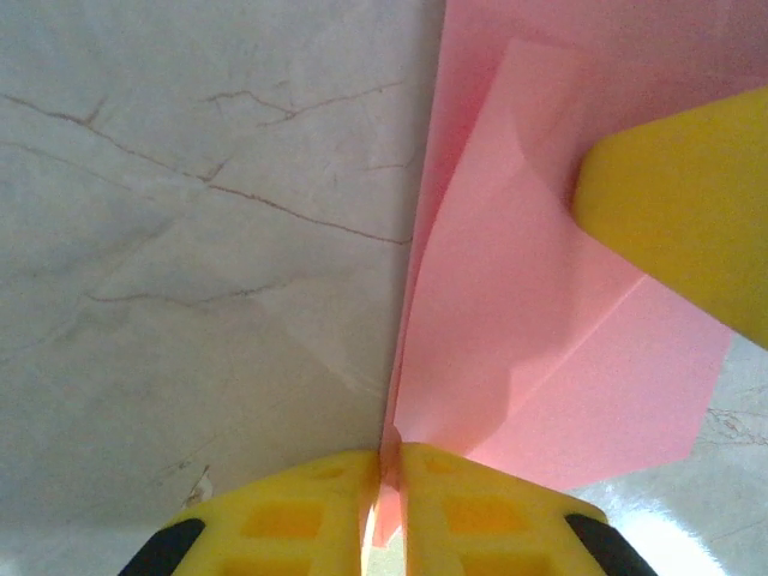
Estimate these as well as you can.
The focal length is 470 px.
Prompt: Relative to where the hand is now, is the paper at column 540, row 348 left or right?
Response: right

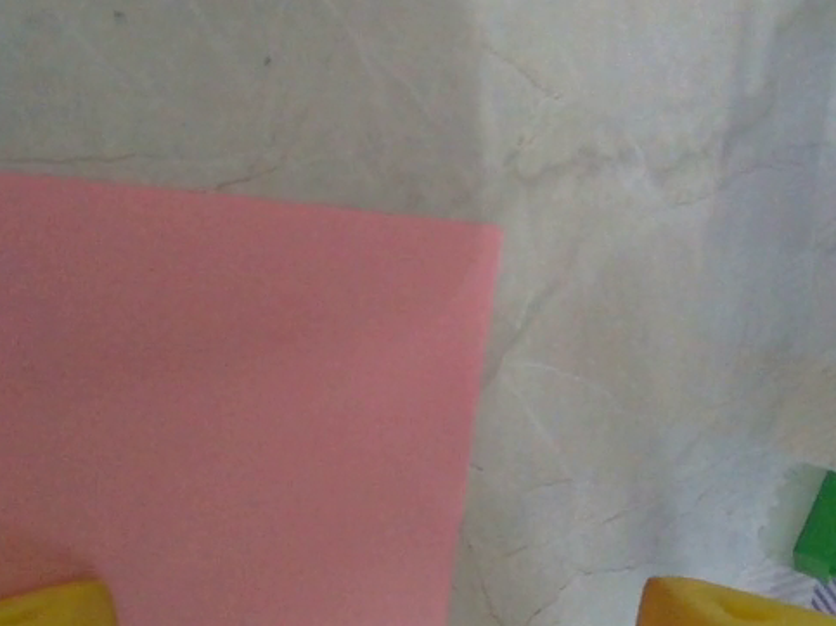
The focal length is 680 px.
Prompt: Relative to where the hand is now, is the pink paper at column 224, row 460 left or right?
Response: left

